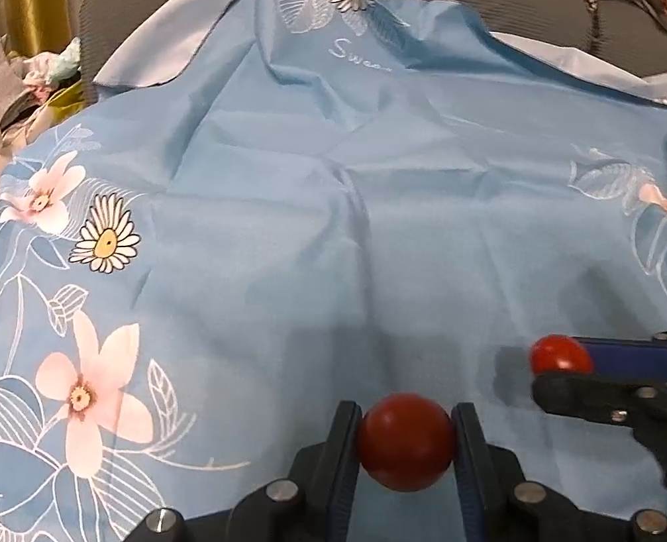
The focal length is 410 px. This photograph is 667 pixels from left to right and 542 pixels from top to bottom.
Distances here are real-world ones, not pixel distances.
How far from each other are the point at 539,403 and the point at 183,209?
0.768 ft

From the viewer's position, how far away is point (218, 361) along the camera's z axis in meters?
0.200

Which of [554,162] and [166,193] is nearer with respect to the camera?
[166,193]

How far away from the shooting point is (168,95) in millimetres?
374

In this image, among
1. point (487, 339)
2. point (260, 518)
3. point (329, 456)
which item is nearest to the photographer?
point (260, 518)

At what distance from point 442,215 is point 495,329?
9.7 cm

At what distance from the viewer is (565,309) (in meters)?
0.231

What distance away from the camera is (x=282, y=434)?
17.7 cm

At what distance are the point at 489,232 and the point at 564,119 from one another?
268 mm

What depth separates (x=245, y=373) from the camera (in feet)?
0.646

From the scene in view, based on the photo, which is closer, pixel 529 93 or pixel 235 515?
pixel 235 515

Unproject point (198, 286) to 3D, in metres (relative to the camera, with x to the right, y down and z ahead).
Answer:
(-0.080, 0.008, 0.231)

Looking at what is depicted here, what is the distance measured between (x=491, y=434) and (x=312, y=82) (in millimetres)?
356

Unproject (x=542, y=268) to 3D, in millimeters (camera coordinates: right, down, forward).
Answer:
(142, -4, 253)

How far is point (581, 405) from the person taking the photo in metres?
0.118

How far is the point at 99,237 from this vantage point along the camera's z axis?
256 millimetres

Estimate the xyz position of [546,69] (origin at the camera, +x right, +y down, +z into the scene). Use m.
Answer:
(0.290, -0.305, 0.480)

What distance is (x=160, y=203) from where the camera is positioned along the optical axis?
0.843 ft

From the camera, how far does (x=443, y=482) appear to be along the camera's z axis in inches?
6.35

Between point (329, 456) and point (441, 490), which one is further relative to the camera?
point (441, 490)

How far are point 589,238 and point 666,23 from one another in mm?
558

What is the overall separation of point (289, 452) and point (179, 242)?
0.487ft

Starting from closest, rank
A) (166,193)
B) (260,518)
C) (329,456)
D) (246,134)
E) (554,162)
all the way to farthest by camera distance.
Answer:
(260,518)
(329,456)
(166,193)
(554,162)
(246,134)
